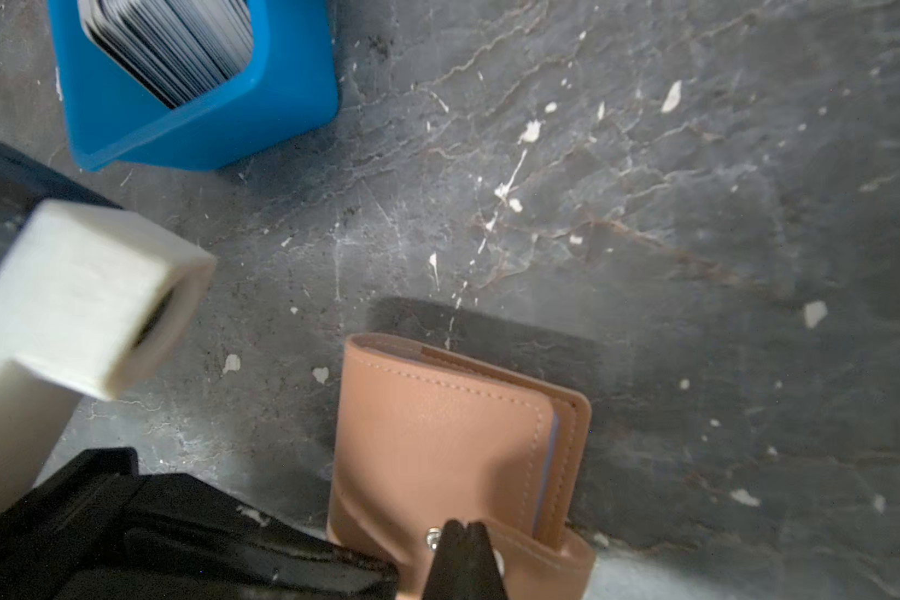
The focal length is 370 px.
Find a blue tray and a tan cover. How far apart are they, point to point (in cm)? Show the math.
Blue tray: at (281, 99), depth ≈ 11.2 cm
Tan cover: at (445, 422), depth ≈ 10.6 cm
Gap across the image ≈ 10.4 cm
Depth gap = 11.2 - 10.6 = 0.6 cm
Distance = sqrt(gap across the image^2 + depth gap^2) = sqrt(10.4^2 + 0.6^2) = 10.4 cm
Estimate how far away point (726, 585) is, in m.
0.102
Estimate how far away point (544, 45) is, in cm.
10.7
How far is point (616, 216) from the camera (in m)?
0.104
